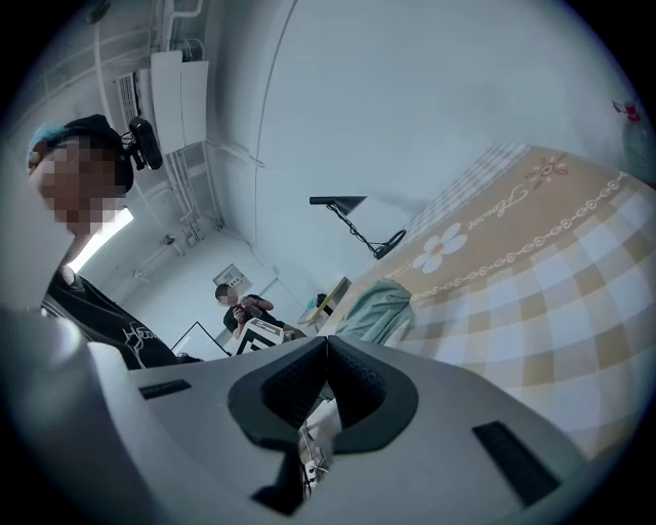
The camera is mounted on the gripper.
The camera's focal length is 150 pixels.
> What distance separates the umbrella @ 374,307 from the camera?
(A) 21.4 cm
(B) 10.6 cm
(A)
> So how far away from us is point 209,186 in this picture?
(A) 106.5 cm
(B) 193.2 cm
(B)
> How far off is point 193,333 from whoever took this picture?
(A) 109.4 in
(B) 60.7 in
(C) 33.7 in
(B)
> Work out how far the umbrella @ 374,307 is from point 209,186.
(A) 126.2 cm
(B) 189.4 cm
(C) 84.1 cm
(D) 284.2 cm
(D)
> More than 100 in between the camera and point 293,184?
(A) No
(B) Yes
(A)
